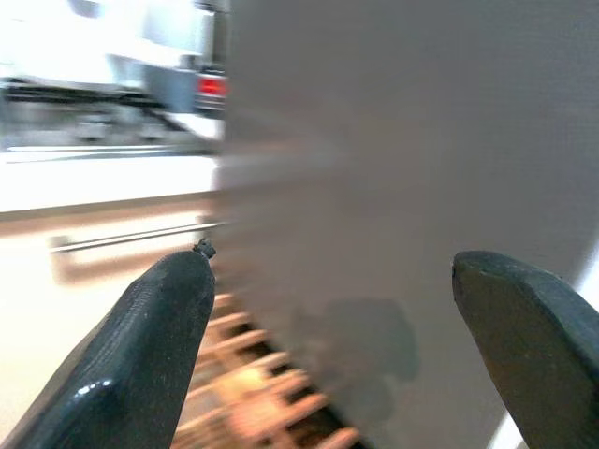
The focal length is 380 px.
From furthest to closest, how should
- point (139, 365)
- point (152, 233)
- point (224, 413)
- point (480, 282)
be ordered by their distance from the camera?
point (152, 233), point (224, 413), point (480, 282), point (139, 365)

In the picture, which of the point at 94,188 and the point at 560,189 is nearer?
the point at 560,189

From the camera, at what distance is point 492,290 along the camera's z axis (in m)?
0.08

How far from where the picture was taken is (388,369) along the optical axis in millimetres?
310

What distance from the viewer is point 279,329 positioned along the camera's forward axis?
0.43m

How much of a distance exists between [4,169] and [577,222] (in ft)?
1.65

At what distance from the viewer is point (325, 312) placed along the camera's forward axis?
0.36m

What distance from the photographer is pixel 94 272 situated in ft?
1.57

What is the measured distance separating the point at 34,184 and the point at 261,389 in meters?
0.32

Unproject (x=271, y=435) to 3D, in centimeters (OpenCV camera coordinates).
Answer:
(-2.9, 19.8, 35.5)

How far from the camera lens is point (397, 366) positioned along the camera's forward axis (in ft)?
0.99

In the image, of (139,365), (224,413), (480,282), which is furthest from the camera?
(224,413)

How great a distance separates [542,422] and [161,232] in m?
0.49

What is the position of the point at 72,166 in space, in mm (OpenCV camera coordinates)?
(-262, -66, 430)

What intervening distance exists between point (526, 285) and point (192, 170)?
459 millimetres

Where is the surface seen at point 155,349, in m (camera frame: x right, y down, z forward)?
(-0.025, 0.021, 0.064)

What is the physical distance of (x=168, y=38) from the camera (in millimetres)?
842

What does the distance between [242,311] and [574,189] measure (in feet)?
1.30

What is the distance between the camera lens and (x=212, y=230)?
0.53m

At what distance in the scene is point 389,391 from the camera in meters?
0.31

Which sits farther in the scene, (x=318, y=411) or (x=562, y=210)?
(x=318, y=411)

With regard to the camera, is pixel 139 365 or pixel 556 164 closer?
pixel 139 365

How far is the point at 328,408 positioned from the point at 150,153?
37.0cm
